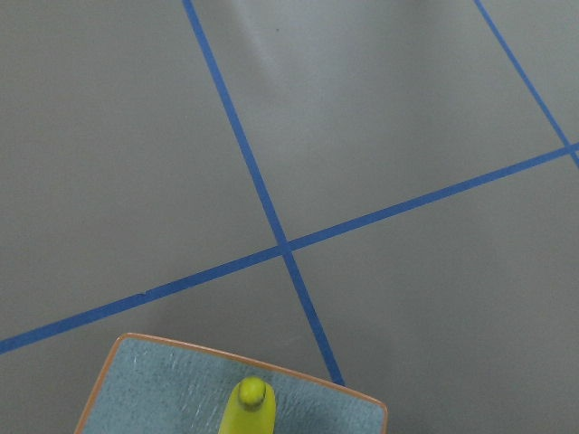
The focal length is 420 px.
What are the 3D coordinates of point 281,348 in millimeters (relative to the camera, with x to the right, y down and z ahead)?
(-7, 116, 375)

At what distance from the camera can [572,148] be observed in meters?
0.532

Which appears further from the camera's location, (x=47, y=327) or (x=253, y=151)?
(x=253, y=151)

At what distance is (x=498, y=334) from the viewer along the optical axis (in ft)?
1.394

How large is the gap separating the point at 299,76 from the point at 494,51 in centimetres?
28.2

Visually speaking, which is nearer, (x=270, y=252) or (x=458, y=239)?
(x=270, y=252)

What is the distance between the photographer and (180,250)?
384mm

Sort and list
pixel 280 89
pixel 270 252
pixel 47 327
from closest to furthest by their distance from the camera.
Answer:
pixel 47 327, pixel 270 252, pixel 280 89

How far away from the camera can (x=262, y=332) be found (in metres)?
0.376

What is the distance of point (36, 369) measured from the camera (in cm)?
32.8

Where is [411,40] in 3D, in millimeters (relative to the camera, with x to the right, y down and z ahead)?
(155, -227, 533)

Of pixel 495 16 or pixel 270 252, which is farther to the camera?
pixel 495 16

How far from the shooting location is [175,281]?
374mm

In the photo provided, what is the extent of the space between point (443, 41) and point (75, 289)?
51.6cm

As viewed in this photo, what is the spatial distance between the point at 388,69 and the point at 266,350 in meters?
0.357

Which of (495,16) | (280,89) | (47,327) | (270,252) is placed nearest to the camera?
(47,327)

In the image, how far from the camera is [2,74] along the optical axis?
40.1cm

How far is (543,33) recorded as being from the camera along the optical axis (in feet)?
1.954

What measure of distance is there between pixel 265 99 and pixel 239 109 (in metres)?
0.033

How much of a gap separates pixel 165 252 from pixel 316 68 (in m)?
0.271

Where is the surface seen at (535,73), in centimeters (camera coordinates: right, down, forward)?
(33.0, -19.6, 56.3)

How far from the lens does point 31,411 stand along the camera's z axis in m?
0.317
